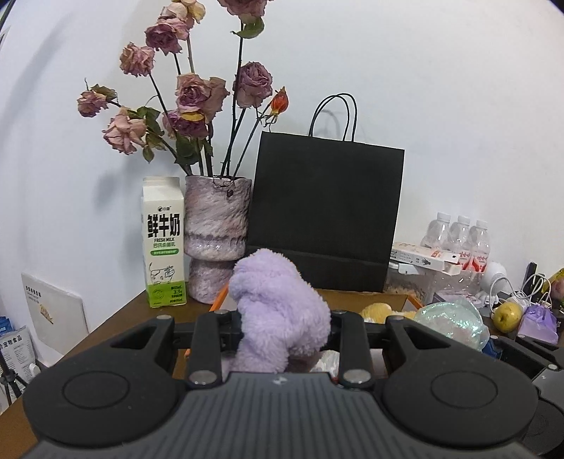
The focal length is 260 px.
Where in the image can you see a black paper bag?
(328, 212)

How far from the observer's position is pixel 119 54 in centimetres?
50.0

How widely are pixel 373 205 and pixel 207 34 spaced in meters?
0.56

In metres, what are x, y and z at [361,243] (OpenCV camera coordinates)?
(0.139, 0.013, 0.440)

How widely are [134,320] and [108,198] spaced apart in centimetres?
37.7

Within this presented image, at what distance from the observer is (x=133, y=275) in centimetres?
62.2

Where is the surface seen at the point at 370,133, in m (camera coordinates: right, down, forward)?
(0.193, -0.218, 0.512)

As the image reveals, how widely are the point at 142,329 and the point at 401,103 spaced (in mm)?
612

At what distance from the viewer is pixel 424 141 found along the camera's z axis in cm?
50.2

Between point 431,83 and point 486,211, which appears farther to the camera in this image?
point 486,211

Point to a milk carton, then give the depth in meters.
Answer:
(164, 244), 0.426 meters

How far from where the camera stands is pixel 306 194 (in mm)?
440

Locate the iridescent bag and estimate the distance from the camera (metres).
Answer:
[451, 321], 0.146 metres

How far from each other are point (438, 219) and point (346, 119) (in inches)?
11.71

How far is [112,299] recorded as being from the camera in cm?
64.7

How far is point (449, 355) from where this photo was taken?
0.199 feet

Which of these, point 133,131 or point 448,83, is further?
point 448,83

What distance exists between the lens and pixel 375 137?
51.2 cm

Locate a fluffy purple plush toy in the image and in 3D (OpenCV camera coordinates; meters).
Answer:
(279,311), at (-0.001, 0.029, 0.098)

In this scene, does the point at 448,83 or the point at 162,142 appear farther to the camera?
the point at 448,83

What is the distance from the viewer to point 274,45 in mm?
483
